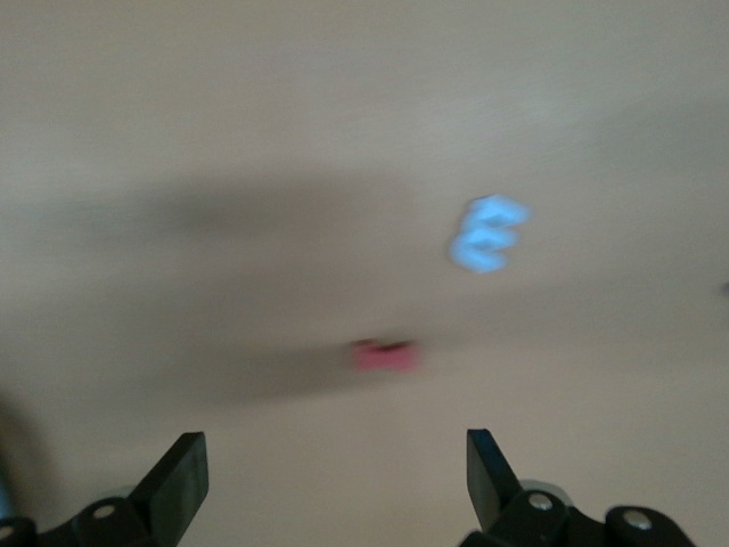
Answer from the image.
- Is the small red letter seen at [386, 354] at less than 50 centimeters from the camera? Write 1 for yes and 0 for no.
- 1
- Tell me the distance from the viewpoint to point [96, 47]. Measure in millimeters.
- I'd estimate 213 millimeters.
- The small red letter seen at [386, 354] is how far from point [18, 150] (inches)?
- Estimated: 8.6 inches.
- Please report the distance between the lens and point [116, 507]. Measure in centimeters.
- The camera is 10.4 centimeters from point [116, 507].
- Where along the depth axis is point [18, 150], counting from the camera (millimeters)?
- That's 222 millimeters.
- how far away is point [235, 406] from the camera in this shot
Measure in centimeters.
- 25.5 centimeters, roughly.
